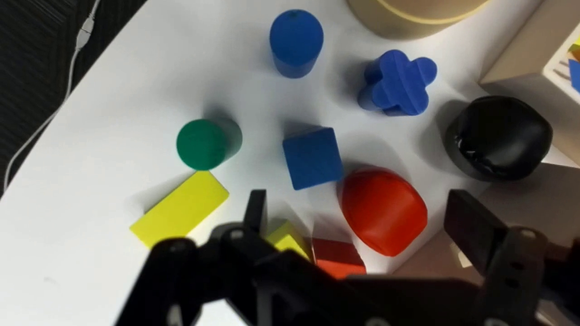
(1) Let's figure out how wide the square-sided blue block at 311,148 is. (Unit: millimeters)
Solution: around 30 mm
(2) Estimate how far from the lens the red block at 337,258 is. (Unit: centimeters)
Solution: around 22.4 cm
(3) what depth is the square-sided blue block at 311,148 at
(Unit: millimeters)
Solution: around 188 mm
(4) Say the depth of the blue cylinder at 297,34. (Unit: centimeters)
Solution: around 17.7 cm
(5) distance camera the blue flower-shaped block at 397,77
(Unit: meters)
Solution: around 0.202 m
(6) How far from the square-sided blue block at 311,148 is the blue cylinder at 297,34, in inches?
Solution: around 2.4 in
